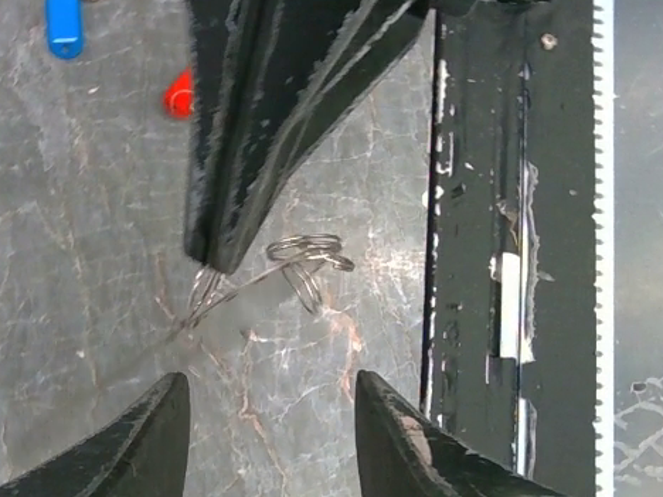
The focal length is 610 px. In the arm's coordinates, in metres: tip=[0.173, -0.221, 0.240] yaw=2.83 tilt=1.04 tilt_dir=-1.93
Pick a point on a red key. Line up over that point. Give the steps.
Red key: at (173, 108)
Where the gripper would land: (245, 396)
Offset right in the image ~ -0.046 m
Offset up in the image ~ 0.182 m
Image right, in the arm's axes = (cos(yaw), sin(yaw)) = (cos(2.83), sin(2.83)) = (-0.952, 0.307)
Image up, in the arm's axes = (-sin(yaw), cos(yaw)) = (-0.307, -0.952)
Move = offset right * image right + offset up * image up = -0.046 * (-0.952, 0.307) + 0.182 * (-0.307, -0.952) = (-0.012, -0.187) m
Goal = tip + move = (0.173, -0.221) + (-0.012, -0.187) = (0.161, -0.408) m
Length of the move = sqrt((-0.012)**2 + (-0.187)**2) = 0.187 m
Lined up already (within 0.02 m)? 0.187 >= 0.02, so no
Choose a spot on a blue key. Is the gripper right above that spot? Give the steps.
Blue key: at (65, 30)
Where the gripper would land: (245, 396)
Offset right in the image ~ -0.114 m
Offset up in the image ~ 0.231 m
Image right, in the arm's axes = (cos(yaw), sin(yaw)) = (cos(2.83), sin(2.83)) = (-0.952, 0.307)
Image up, in the arm's axes = (-sin(yaw), cos(yaw)) = (-0.307, -0.952)
Move = offset right * image right + offset up * image up = -0.114 * (-0.952, 0.307) + 0.231 * (-0.307, -0.952) = (0.038, -0.255) m
Goal = tip + move = (0.173, -0.221) + (0.038, -0.255) = (0.211, -0.476) m
Length of the move = sqrt(0.038**2 + (-0.255)**2) = 0.258 m
Lined up (within 0.02 m)? 0.258 >= 0.02, so no
